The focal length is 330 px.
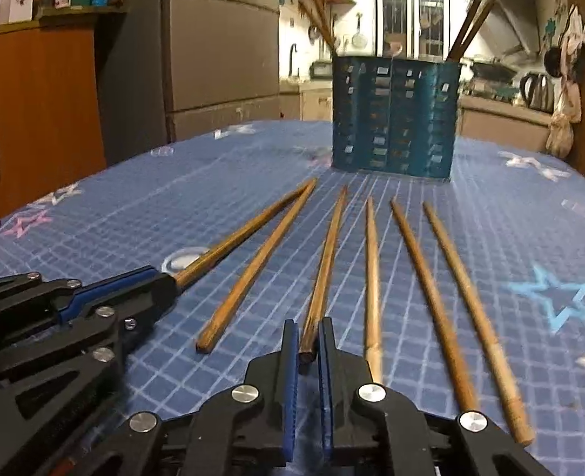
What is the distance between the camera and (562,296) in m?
0.15

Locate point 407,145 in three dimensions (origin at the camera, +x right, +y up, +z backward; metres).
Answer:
(0.126, 0.102, -0.343)

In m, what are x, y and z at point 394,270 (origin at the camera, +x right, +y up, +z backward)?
(0.061, -0.020, -0.195)

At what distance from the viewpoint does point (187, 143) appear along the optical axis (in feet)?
1.94

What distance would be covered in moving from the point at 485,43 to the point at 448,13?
0.53 m

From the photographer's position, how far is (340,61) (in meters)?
0.33

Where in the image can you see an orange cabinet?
(9, 115)

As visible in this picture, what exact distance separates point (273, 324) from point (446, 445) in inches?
4.16

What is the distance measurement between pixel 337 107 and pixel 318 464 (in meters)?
0.36

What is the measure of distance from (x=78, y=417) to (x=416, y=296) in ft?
0.54

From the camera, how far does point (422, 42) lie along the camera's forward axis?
9.192 ft

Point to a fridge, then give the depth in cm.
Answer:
(220,7), 81.6 cm

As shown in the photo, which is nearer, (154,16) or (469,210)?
(469,210)

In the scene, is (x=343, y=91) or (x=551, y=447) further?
(x=343, y=91)

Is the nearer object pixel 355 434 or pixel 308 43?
pixel 355 434

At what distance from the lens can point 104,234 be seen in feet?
0.83

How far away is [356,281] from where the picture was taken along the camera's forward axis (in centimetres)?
18.7

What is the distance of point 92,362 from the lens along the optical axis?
3.48 inches

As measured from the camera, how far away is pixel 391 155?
0.35m
